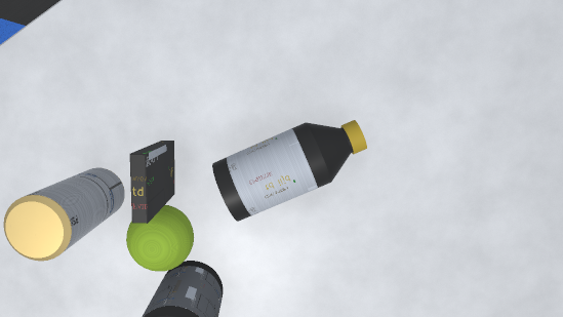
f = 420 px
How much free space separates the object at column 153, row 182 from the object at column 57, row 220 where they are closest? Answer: 4.0 cm.
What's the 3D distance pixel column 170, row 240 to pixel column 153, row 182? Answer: 6.7 cm.
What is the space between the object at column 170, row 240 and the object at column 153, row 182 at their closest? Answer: 0.5 cm.
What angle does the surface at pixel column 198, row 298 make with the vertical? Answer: 0 degrees.
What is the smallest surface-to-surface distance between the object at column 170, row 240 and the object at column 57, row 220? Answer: 2.1 cm.
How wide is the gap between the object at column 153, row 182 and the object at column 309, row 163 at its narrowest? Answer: 4.4 cm.
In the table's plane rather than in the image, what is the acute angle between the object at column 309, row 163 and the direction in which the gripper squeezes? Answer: 22 degrees.
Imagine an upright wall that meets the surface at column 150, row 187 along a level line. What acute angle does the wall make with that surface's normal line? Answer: 88 degrees.
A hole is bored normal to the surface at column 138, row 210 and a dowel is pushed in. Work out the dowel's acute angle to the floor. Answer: 90 degrees.
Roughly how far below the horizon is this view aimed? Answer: 81 degrees.
